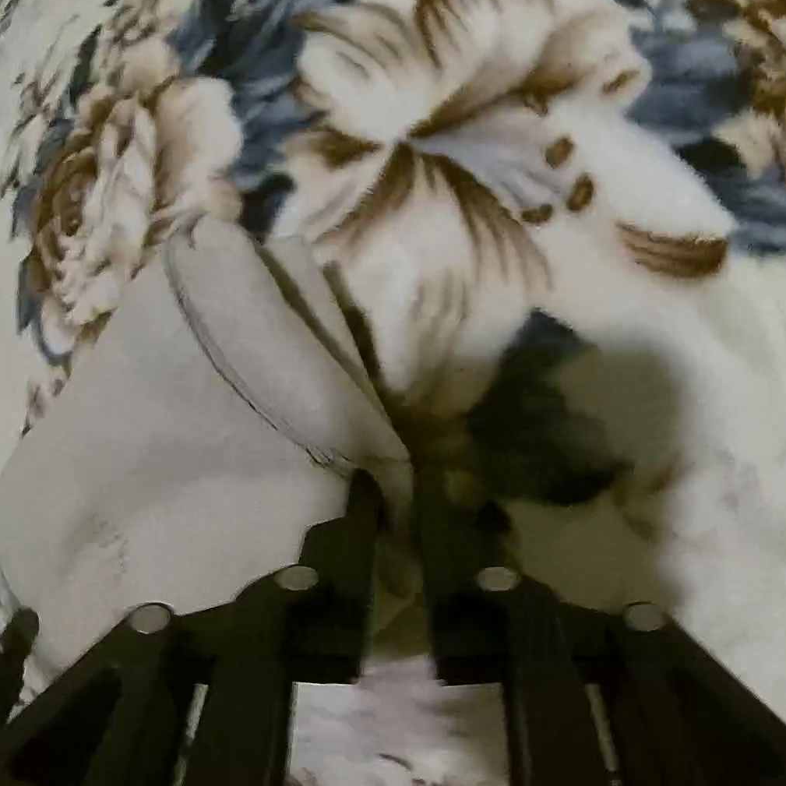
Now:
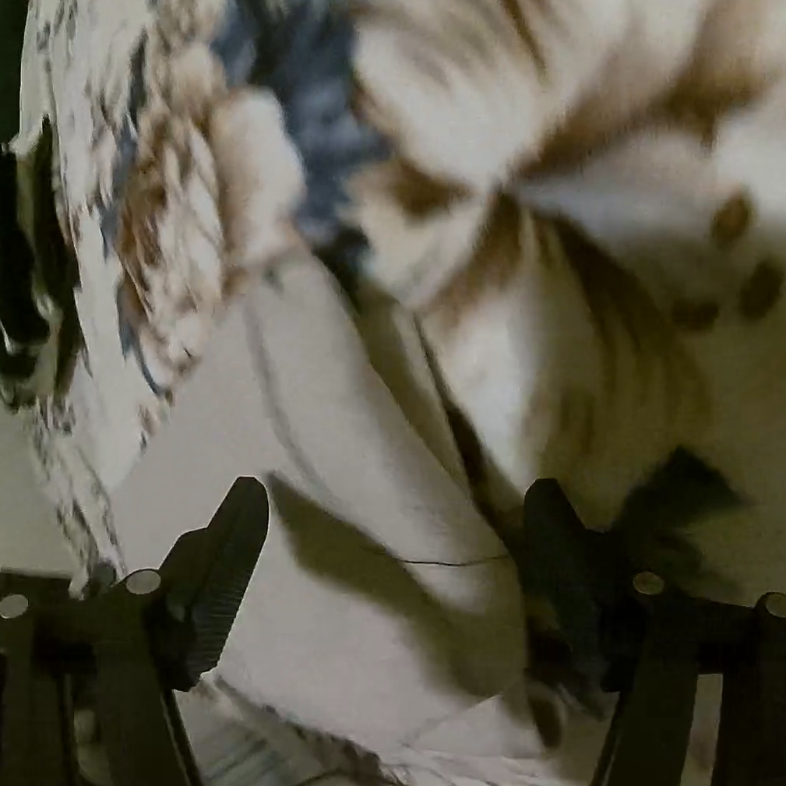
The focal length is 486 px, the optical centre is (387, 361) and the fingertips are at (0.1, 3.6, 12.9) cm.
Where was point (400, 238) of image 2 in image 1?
[321, 179]
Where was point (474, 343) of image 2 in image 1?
[374, 252]
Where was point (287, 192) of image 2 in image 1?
[224, 155]
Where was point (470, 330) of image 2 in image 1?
[370, 242]
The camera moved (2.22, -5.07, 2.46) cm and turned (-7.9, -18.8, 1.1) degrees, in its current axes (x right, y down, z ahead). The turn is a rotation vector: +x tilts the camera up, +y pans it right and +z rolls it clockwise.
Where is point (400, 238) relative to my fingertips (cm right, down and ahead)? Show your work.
Same point in image 1: (321, 179)
Lens distortion: too large to triangulate
Estimated depth: about 12.2 cm
Right of the camera = (x - centre x) * depth / focal length = (400 - 387) * 12.2 / 486 = 0.3 cm
Down from the camera = (y - centre y) * depth / focal length = (238 - 361) * 12.2 / 486 = -3.1 cm
Offset = (right, down, depth) - fingertips = (0.3, -3.1, 12.2) - (0.1, 3.6, 12.9) = (0.2, -6.7, -0.7) cm
If I closed now, would that point be between the fingertips? no
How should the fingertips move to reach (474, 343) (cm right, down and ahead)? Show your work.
Same point in image 1: (374, 252)
Lens distortion: small
With the camera's turn undone = (374, 252) rotated by (7.9, 18.8, -1.1) degrees = (538, 170)
Disparity in y = 170 - 343 = -173 px
Pixels from centre = 170 - 361 = -191 px
Depth = (focal length * move down - pixels from centre * move ahead) / disparity = (486 * (-5.07) - (-191) * 2.46) / (-173) = (-2464.02 - (-469.86)) / (-173) = -1994.16 / (-173) = 11.5 cm
Right of the camera = (x - centre x) * depth / focal length = (474 - 387) * 11.5 / 486 = 2.1 cm
Down from the camera = (y - centre y) * depth / focal length = (343 - 361) * 11.5 / 486 = -0.4 cm
Offset = (right, down, depth) - fingertips = (2.1, -0.4, 11.5) - (0.1, 3.6, 12.9) = (2.0, -4.0, -1.4) cm
If I closed now, would that point be between the fingertips? no
